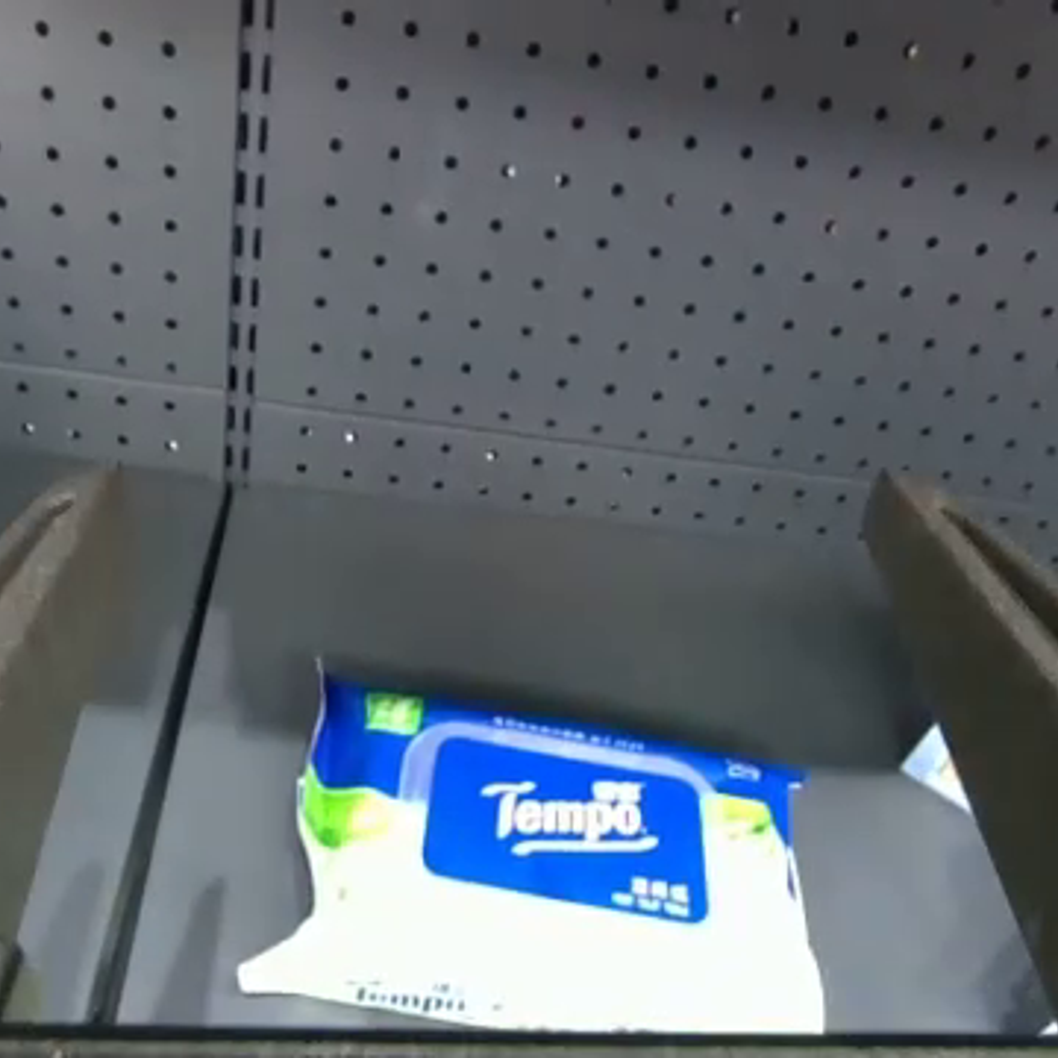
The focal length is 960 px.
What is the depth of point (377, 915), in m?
0.30
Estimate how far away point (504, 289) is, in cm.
45.5
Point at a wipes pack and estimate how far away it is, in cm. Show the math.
Position in the image: (551, 862)
Endpoints: (300, 836), (800, 908)
Size in the image = sqrt((800 - 300)**2 + (908 - 836)**2) = 505 px
Physical size ~ 17.6 cm
Distance from the camera = focal length * physical size / size in the image = 960 * 17.6 / 505 = 33.5 cm
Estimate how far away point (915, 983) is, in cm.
36.1
